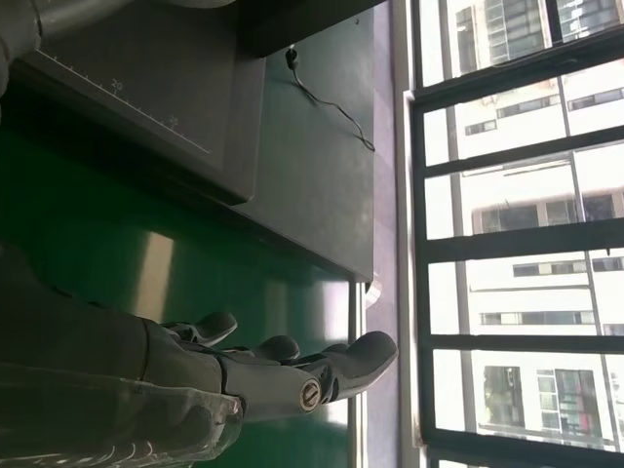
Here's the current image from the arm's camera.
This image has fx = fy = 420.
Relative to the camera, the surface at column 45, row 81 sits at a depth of 22.2 cm.
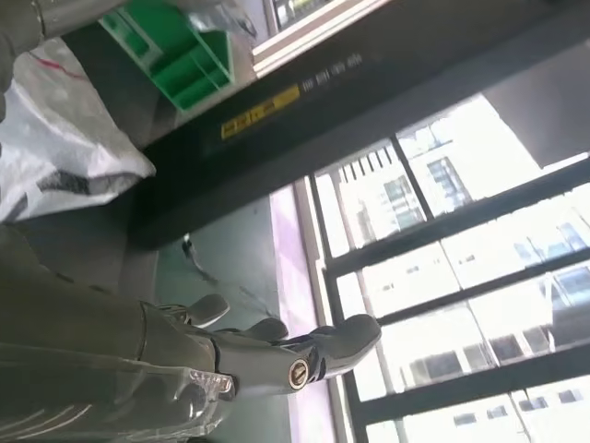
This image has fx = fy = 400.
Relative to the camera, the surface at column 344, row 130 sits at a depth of 33.6 cm.
